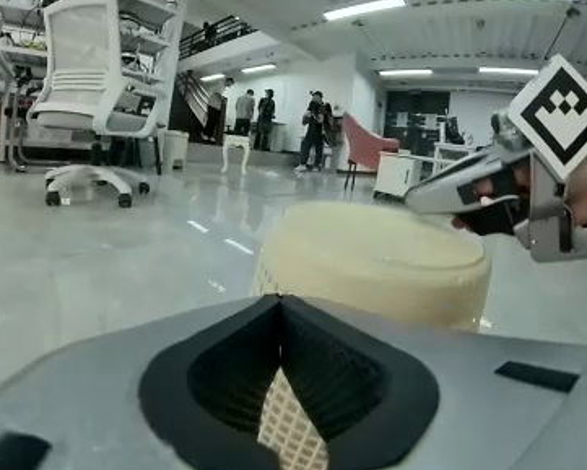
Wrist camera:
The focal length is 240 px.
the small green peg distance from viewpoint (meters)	not in frame
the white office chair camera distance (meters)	0.66
